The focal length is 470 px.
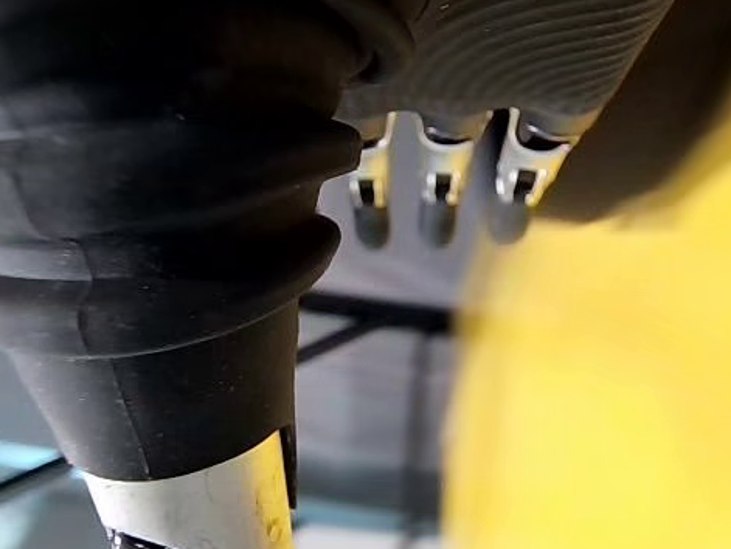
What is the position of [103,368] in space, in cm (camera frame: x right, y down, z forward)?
(-3.6, 1.3, 6.5)

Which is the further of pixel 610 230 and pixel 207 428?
pixel 610 230

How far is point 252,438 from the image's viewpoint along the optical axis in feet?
0.260

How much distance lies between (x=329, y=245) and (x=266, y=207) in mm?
16

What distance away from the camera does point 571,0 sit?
3.00 inches

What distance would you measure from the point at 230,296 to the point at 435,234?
5.24 inches

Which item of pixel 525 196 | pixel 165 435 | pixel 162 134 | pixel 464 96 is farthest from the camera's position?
pixel 525 196

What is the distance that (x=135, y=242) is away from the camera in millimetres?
57

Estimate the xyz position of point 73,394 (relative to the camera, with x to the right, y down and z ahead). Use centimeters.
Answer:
(-4.2, 1.7, 6.8)

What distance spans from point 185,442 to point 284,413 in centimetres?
1.8

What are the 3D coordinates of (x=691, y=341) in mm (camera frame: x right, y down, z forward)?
(98, 20, 139)

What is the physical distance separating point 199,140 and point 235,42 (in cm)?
1.1

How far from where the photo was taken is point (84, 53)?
0.045m

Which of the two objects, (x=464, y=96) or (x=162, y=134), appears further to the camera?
(x=464, y=96)

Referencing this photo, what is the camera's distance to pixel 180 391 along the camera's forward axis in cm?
6.9

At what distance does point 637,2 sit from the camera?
0.261 feet

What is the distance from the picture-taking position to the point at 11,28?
4.3cm

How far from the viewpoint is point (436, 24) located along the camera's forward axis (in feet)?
0.253

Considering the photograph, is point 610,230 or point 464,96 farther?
point 610,230

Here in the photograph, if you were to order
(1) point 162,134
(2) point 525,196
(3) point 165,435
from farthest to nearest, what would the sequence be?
1. (2) point 525,196
2. (3) point 165,435
3. (1) point 162,134

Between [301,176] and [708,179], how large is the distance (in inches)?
5.54

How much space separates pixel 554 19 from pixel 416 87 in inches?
1.12

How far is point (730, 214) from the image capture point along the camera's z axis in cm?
13.3
